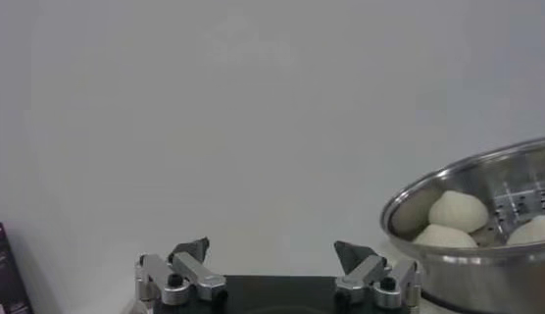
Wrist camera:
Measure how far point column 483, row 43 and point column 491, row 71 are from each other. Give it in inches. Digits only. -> 2.3
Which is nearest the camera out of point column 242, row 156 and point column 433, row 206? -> point column 433, row 206
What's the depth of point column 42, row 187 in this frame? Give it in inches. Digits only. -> 27.8
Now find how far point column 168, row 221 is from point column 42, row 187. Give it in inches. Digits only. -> 11.7
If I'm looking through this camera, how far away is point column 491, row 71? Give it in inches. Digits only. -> 26.6
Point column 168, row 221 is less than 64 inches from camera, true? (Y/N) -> Y
